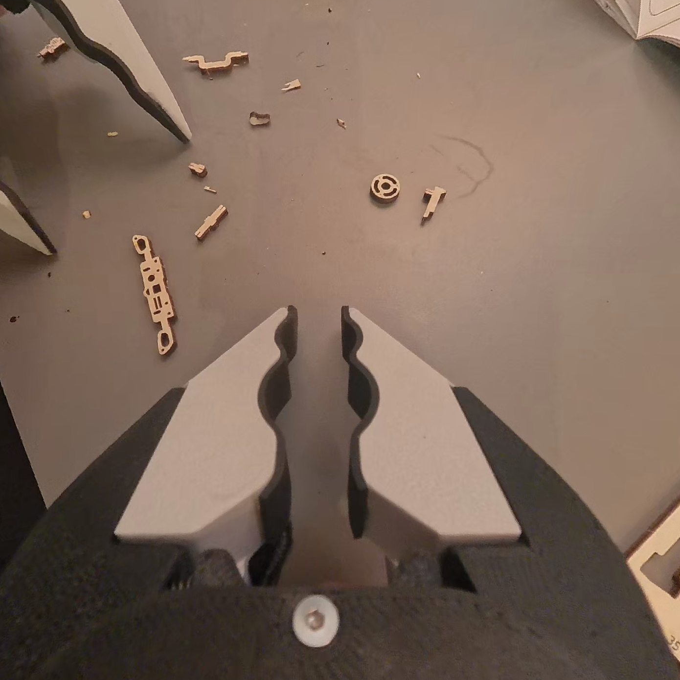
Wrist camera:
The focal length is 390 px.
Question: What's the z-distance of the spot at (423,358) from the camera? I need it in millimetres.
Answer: The camera is 157 mm from the spot at (423,358).

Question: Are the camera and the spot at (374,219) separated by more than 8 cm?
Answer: yes

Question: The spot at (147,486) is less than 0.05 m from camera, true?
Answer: no

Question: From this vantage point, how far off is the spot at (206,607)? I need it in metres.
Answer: I'd estimate 0.049 m.

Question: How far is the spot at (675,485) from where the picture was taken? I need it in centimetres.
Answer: It's 14.3 cm away.

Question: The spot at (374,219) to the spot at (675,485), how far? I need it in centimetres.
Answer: approx 15.0 cm

